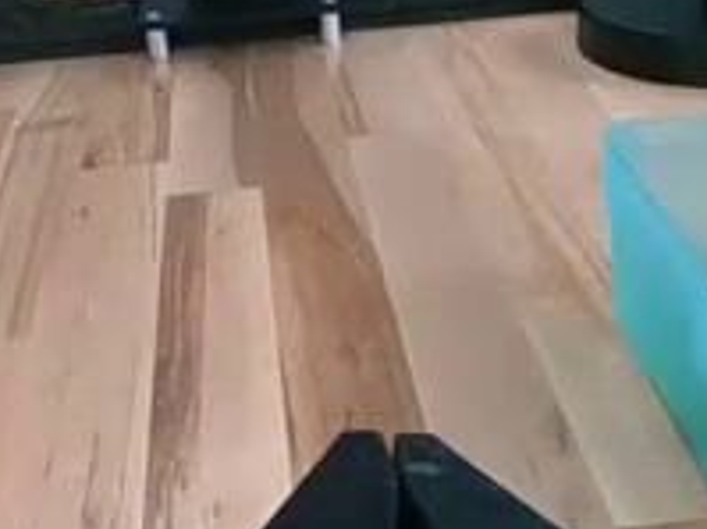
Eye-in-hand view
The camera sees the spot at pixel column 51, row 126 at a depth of 62 centimeters.
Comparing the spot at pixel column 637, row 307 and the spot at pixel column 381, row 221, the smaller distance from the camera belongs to the spot at pixel column 637, row 307.
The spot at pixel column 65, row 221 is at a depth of 52 centimeters.
